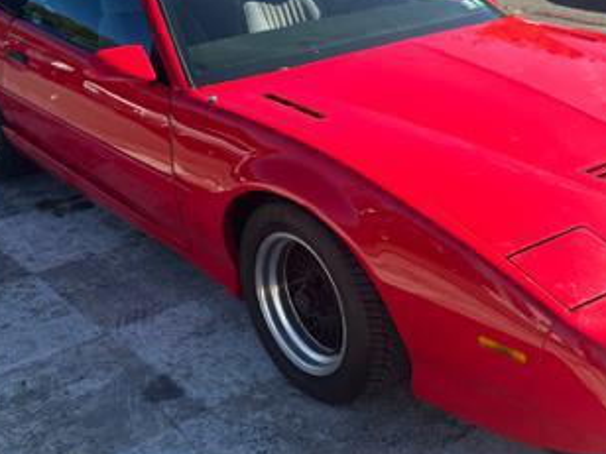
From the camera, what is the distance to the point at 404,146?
2.89m

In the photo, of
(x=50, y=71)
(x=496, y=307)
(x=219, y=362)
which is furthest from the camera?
(x=50, y=71)

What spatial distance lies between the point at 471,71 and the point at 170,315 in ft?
4.95

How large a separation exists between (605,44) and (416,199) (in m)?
1.71

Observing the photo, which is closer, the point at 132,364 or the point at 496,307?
the point at 496,307

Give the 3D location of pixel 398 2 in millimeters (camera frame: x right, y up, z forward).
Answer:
(406, 961, 4004)

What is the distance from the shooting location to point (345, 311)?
9.47 ft

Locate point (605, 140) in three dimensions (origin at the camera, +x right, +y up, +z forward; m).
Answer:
(0.96, 0.27, 2.94)

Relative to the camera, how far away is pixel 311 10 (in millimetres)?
3865

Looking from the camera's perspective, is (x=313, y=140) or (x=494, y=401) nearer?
(x=494, y=401)

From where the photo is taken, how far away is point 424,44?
146 inches

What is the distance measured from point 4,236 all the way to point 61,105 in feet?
2.50

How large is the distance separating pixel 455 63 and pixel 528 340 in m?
1.45

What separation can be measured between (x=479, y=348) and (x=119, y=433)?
1.29 m

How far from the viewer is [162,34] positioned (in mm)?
3597

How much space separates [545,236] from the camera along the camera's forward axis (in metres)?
2.51

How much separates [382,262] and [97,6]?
2099 mm

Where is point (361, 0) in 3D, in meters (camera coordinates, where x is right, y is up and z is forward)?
(0.24, 0.96, 3.96)

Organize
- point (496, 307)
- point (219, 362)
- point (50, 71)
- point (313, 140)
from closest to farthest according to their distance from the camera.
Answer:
point (496, 307), point (313, 140), point (219, 362), point (50, 71)

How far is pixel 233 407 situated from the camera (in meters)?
3.25

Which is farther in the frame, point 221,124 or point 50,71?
point 50,71

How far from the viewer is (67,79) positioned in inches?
165

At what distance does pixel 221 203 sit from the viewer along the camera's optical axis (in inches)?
130
